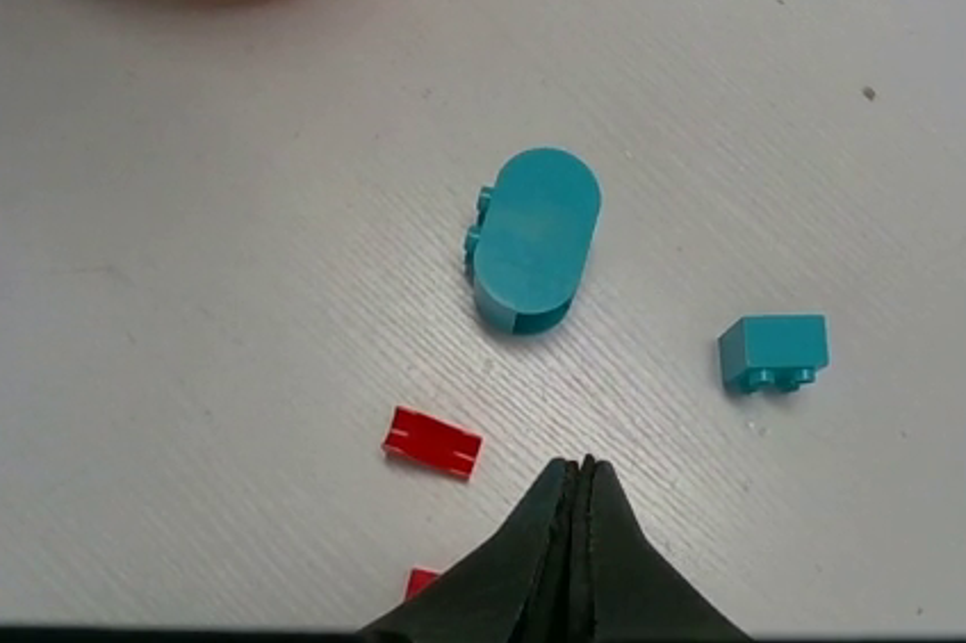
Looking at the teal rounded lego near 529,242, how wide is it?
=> Approximately 4.1 centimeters
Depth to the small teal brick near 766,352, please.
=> Approximately 32.1 centimeters
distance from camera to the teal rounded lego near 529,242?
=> Approximately 31.5 centimeters
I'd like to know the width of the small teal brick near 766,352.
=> Approximately 4.0 centimeters
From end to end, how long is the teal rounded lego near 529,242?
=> Approximately 6.8 centimeters
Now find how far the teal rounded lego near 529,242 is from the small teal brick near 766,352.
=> Approximately 9.3 centimeters
